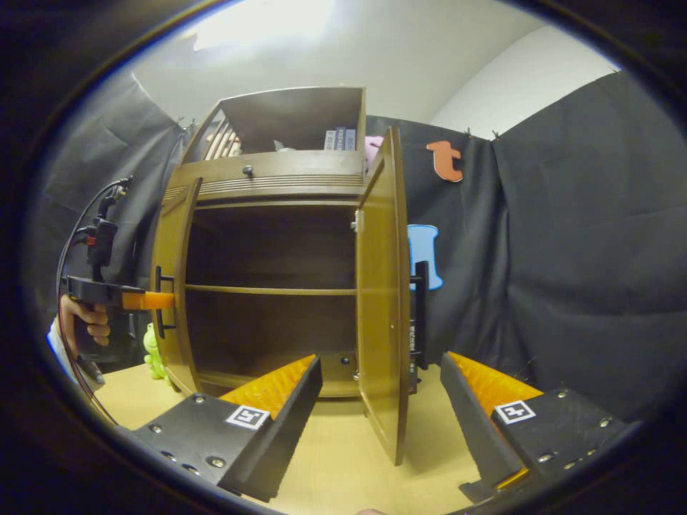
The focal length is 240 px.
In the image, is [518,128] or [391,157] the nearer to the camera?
[391,157]

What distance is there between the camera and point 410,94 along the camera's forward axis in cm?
164.9

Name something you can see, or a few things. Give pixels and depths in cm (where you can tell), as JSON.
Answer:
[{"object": "shoe cabinet", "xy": [278, 179], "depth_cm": 49.3}, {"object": "pale wooden counter", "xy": [348, 458]}, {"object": "green plush frog", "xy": [152, 350]}]

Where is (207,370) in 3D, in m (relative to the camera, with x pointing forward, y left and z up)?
(0.453, 0.371, -0.320)

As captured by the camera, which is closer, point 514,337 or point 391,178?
point 391,178

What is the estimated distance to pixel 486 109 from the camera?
3.508 feet

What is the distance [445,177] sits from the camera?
909 mm

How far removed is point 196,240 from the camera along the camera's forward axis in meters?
0.60

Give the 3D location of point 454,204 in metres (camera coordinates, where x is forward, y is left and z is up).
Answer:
(0.903, -0.481, 0.272)

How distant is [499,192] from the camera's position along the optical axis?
2.870 ft

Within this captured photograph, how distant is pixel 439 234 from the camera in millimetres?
885

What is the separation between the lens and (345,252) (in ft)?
2.49

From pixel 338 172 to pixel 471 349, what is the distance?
3.012ft

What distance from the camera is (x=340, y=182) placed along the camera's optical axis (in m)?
0.49

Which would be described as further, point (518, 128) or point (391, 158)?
point (518, 128)

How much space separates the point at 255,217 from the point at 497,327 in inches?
41.50

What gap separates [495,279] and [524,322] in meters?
0.26

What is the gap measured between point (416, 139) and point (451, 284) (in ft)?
2.62
